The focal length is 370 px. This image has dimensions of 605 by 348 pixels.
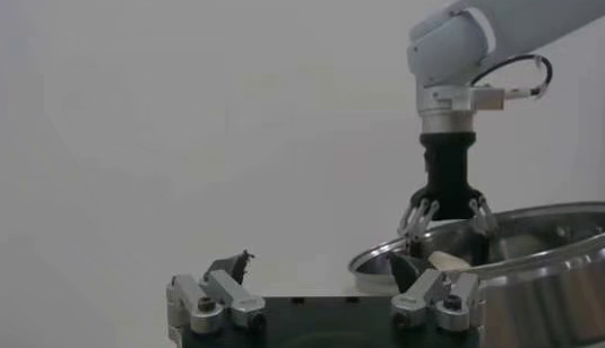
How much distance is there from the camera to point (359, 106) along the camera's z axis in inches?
28.49

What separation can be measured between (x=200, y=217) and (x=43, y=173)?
27.1 centimetres

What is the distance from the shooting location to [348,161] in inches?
28.00

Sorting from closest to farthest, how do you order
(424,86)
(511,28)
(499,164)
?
(511,28), (424,86), (499,164)

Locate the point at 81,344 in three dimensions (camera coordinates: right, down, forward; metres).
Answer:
(-0.369, 0.284, 0.612)

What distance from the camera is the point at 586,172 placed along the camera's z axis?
0.80 meters

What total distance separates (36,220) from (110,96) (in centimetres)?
24.2

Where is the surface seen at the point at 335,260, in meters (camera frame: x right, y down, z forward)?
(0.061, 0.161, 0.692)

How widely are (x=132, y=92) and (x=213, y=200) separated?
23.9 cm

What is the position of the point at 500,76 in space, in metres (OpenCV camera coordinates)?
(0.417, -0.206, 0.784)

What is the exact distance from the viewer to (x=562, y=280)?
27.9cm

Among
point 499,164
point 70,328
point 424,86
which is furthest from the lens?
point 499,164

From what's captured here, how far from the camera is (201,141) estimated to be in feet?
2.19

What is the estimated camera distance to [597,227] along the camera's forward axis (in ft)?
1.33

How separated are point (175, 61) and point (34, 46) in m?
0.23

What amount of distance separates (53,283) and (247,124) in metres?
0.42

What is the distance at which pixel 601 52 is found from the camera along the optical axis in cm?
83.6

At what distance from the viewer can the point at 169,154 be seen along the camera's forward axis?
0.66 metres

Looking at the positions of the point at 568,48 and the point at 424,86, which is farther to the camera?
the point at 568,48

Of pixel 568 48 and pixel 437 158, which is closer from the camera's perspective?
pixel 437 158

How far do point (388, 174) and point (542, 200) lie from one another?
1.125ft

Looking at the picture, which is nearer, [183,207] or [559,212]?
[559,212]

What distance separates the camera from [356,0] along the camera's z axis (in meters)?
0.74
